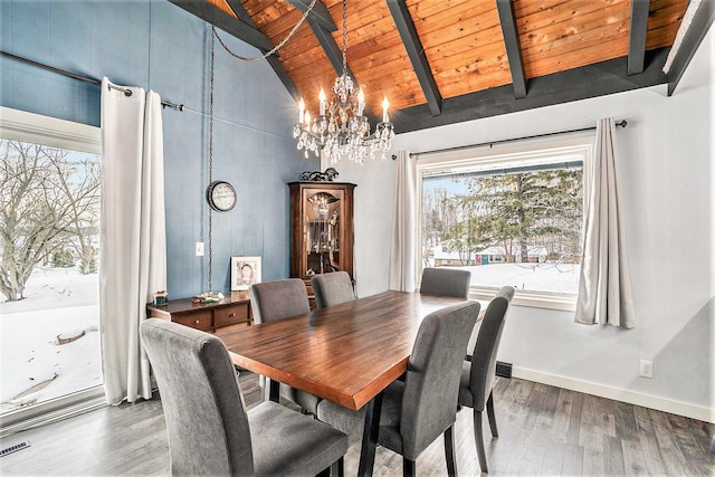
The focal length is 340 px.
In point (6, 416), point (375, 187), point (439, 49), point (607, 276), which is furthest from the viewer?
point (375, 187)

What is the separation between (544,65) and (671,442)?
2987 mm

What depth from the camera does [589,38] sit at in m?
2.71

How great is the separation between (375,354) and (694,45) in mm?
2642

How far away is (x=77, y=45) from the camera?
2.46 metres

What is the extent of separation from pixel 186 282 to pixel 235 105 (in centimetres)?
185

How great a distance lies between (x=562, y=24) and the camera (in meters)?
2.69

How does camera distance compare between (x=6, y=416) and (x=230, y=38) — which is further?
(x=230, y=38)

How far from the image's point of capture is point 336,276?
2.78 meters

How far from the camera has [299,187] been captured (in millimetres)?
3930

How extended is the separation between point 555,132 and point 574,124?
0.15 meters

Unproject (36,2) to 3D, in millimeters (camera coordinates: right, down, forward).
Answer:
(-2158, -1584, 2271)

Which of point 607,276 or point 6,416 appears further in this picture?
point 607,276

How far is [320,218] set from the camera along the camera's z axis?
411 centimetres

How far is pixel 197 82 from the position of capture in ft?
10.5

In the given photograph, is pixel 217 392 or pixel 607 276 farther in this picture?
pixel 607 276

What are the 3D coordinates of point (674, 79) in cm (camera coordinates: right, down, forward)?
(231, -115, 246)

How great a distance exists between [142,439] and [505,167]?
12.1ft

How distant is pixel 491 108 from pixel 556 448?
286 cm

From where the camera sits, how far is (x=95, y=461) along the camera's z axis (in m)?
1.92

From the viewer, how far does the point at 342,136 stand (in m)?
2.12

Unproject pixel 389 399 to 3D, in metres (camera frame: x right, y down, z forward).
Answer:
(0.15, 0.78, 1.64)

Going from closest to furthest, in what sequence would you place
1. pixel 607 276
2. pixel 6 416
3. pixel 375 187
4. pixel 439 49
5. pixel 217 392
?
pixel 217 392 < pixel 6 416 < pixel 607 276 < pixel 439 49 < pixel 375 187
